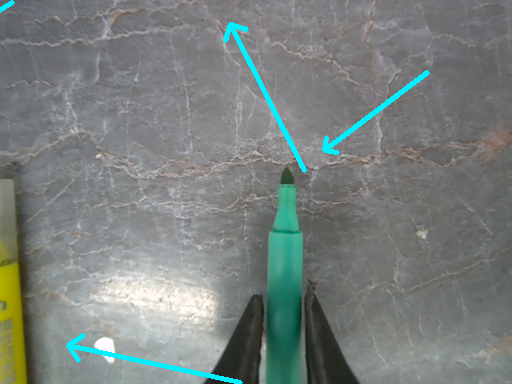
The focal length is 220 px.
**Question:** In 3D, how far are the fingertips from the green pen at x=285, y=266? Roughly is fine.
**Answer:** 2 centimetres

